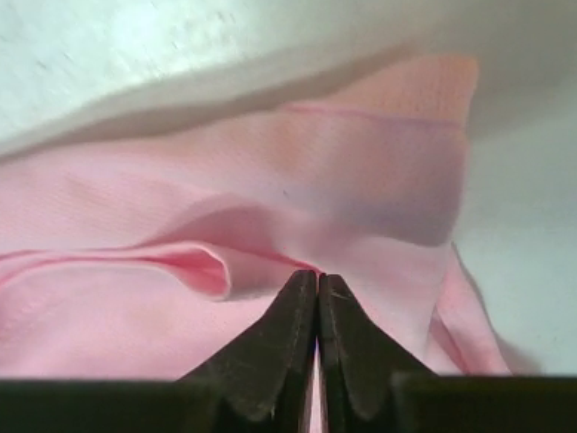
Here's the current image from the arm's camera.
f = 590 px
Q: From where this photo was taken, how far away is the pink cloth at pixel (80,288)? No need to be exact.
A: about 8 inches
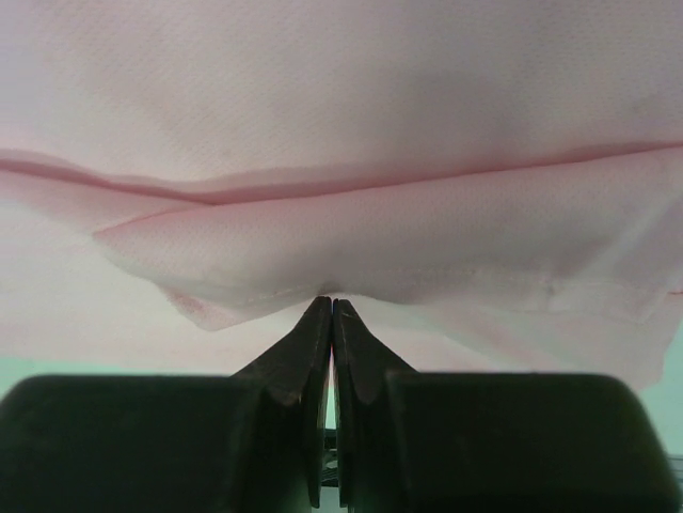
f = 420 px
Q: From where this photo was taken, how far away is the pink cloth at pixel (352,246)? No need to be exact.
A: about 5 inches
